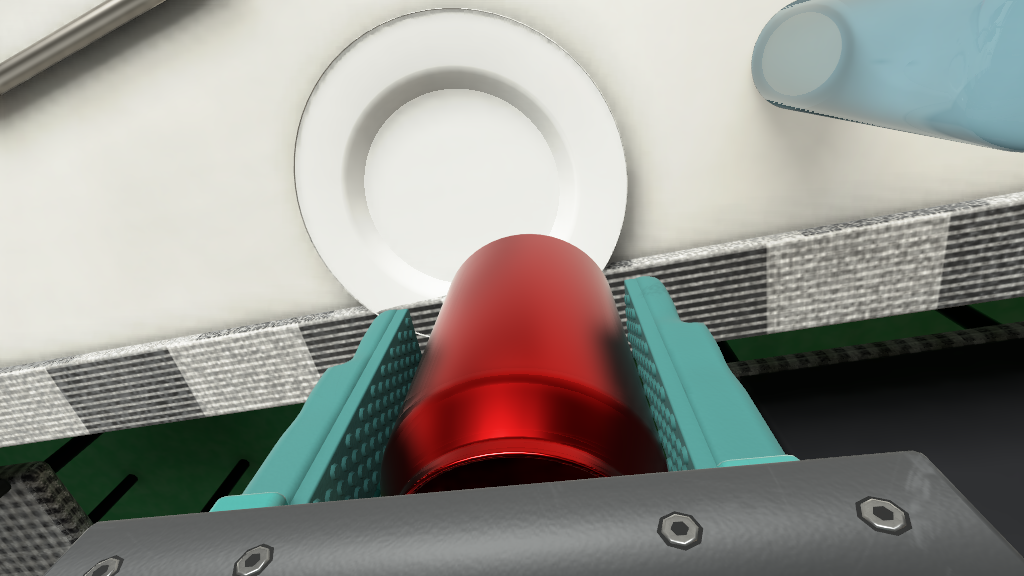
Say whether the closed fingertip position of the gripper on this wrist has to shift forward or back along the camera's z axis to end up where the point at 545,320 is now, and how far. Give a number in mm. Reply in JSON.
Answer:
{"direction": "back", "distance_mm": 31}

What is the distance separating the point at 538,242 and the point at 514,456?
0.322ft

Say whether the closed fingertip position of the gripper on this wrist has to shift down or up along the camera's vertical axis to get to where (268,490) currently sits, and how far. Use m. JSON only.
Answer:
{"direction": "down", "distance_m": 0.026}

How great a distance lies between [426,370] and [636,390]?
50 mm

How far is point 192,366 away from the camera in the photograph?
0.470 m

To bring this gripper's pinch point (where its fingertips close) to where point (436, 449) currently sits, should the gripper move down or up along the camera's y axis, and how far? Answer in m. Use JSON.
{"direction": "down", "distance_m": 0.020}

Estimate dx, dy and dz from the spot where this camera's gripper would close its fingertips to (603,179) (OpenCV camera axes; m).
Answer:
(0.068, -0.093, 0.226)

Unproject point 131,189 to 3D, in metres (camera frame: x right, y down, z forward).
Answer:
(-0.321, -0.083, 0.420)

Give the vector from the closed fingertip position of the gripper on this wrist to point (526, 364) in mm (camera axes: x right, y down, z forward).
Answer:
(1, 5, -49)

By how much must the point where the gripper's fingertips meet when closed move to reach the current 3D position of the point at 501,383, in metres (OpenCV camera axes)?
(-0.004, 0.008, -0.053)

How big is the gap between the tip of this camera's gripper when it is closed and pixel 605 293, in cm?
3.1

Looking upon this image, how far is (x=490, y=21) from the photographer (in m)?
0.338

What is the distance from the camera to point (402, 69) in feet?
1.166

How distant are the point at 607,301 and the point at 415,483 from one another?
8.6cm

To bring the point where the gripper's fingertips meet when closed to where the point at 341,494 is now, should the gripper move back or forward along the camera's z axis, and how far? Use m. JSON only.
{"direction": "back", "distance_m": 0.056}

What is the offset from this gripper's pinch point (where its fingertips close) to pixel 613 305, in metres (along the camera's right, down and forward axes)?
(0.031, -0.005, 0.010)

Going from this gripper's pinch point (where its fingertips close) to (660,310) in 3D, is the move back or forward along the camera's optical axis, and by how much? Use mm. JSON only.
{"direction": "back", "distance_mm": 29}

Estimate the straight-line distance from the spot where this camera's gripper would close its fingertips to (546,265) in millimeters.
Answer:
20

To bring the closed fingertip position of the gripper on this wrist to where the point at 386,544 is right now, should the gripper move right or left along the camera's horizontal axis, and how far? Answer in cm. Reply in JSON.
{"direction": "left", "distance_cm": 1.7}

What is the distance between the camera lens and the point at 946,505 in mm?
52
